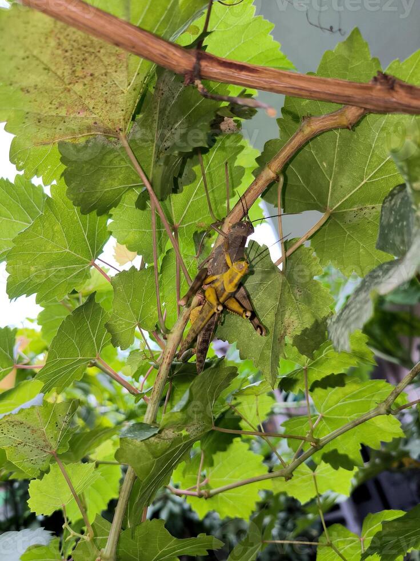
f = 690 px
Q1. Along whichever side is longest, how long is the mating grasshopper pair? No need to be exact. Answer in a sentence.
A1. It's 7 cm long.

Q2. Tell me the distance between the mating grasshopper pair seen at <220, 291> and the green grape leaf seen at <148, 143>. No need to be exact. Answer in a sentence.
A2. I get 7 cm.

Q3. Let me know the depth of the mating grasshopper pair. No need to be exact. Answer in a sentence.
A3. That's 29 cm.

